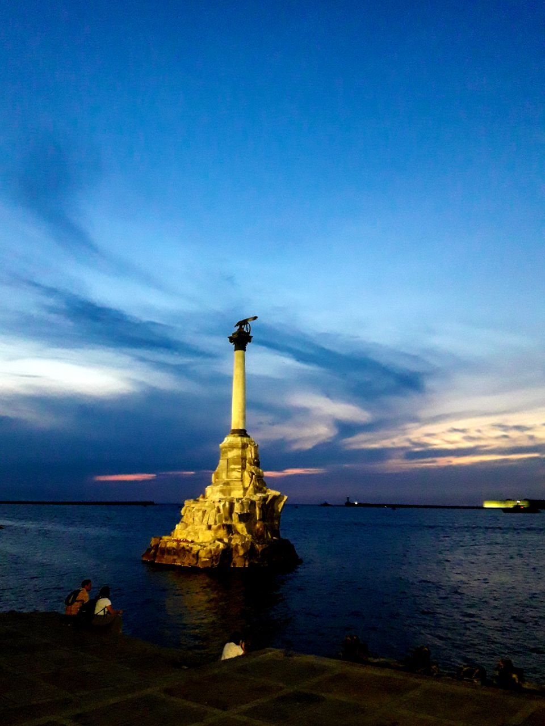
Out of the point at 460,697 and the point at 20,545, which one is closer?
the point at 460,697

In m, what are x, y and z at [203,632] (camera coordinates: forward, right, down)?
(20.59, -2.92, 11.38)

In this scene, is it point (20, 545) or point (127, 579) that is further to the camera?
point (20, 545)

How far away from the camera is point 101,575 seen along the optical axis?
122 feet

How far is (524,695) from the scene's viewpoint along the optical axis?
5988 millimetres

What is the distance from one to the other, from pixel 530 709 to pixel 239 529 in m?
34.9

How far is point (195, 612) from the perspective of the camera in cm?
2420

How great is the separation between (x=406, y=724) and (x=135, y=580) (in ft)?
108

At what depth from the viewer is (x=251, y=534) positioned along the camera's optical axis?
129ft

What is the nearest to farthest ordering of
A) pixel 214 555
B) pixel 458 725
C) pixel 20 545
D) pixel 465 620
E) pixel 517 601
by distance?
pixel 458 725
pixel 465 620
pixel 517 601
pixel 214 555
pixel 20 545

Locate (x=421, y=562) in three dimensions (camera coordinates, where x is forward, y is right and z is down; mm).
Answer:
(49031, 14995, 20137)

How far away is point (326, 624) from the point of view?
2252 centimetres

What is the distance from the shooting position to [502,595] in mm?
31391

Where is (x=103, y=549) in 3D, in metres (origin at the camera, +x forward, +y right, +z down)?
(57.59, -19.96, 22.04)

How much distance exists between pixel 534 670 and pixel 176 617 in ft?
49.7

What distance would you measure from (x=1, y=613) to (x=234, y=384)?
104ft

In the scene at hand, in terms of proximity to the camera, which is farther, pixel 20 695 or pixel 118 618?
pixel 118 618

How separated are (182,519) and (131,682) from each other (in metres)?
35.8

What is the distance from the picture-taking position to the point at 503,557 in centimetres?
5478

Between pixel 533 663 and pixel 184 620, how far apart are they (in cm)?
1448

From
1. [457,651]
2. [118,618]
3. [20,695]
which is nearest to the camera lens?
[20,695]

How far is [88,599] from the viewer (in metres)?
12.2

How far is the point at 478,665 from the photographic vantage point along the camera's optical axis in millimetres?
17375
